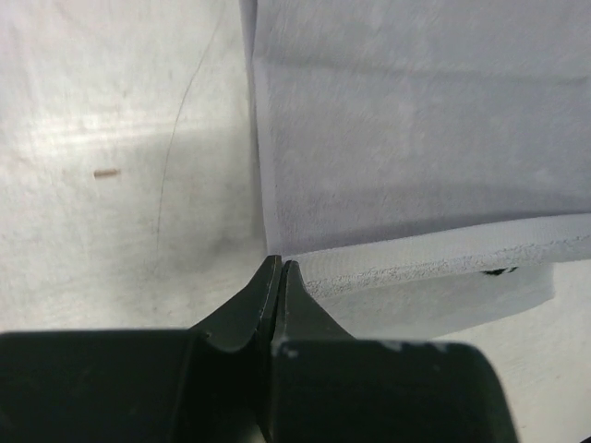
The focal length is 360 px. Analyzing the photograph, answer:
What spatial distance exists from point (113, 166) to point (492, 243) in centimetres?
20.2

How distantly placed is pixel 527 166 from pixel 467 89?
3.05 inches

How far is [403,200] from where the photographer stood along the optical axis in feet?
0.769

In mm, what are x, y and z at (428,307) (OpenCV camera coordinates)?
(98, 60, 263)

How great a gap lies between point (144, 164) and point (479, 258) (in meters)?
0.183

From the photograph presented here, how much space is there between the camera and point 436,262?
7.19 inches

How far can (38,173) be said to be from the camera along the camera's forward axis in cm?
17.2

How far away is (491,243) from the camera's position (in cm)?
19.3

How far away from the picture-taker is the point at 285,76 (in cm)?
20.3

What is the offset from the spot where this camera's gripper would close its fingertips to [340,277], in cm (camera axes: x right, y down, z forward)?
(2.6, 0.6, 1.5)

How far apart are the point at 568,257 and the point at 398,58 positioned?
0.523 ft

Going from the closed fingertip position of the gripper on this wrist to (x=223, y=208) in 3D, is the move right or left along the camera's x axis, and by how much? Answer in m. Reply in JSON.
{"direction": "left", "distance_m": 0.035}

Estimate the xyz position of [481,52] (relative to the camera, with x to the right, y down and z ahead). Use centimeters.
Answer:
(12.6, -11.6, 24.0)

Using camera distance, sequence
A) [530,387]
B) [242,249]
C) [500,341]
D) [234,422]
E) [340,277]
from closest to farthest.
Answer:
[234,422]
[340,277]
[242,249]
[500,341]
[530,387]

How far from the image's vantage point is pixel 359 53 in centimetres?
21.2

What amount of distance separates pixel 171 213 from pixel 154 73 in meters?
0.072

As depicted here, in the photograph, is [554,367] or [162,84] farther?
[554,367]

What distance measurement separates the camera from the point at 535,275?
0.998 feet

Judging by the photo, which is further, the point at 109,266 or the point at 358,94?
the point at 358,94

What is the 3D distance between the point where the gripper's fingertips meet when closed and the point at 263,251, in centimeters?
7.0

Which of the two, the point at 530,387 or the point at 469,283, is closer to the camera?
the point at 469,283

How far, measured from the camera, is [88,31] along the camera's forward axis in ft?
0.552

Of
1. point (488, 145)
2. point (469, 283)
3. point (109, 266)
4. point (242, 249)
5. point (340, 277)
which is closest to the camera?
point (340, 277)

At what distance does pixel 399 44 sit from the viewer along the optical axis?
8.59 inches

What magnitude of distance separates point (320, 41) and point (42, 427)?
213 mm

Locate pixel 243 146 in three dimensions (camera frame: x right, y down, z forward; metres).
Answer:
(-0.028, -0.044, 0.203)

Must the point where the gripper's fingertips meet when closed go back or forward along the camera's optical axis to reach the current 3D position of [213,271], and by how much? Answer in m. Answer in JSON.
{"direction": "forward", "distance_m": 0.060}
